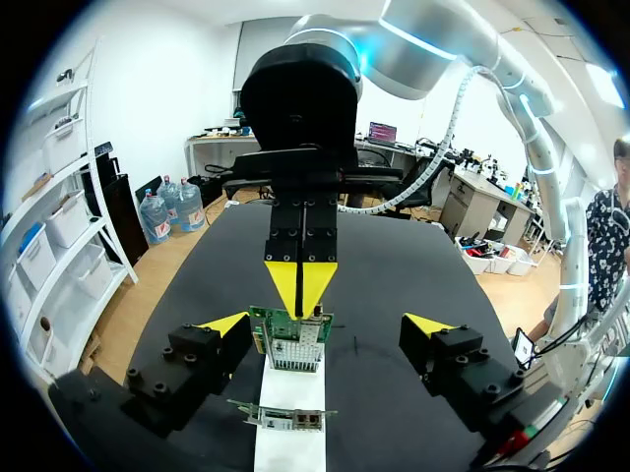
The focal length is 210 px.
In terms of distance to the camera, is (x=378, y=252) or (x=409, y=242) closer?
(x=378, y=252)

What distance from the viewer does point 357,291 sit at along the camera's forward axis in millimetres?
367

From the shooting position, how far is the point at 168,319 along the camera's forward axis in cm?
25.3

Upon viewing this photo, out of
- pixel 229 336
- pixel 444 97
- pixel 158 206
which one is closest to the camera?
pixel 229 336

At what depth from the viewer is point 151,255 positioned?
1320 millimetres

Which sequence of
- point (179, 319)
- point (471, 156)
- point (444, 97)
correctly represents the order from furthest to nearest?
point (444, 97) → point (471, 156) → point (179, 319)

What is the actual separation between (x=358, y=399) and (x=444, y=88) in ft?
10.938

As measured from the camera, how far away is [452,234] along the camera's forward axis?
1726 millimetres

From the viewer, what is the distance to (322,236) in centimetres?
13.0

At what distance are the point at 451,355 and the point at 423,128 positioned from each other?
3.110m

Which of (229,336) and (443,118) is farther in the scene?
(443,118)

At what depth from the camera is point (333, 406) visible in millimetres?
197

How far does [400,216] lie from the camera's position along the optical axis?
213.0cm

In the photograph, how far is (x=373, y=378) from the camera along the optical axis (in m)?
0.233

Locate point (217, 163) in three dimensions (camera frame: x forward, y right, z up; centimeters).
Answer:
(280.9, -170.9, 121.9)

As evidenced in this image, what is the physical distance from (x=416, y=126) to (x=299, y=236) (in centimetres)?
303.3

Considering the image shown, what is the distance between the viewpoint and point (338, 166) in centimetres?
13.6

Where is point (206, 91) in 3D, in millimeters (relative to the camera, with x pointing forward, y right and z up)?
(1886, -1581, 1983)

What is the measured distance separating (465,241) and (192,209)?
2.491 metres

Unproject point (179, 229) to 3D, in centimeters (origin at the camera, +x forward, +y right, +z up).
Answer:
(165.3, -140.9, 10.5)

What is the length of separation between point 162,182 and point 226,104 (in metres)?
1.709

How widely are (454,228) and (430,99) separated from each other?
6.229 feet

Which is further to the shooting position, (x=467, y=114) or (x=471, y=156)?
(x=467, y=114)
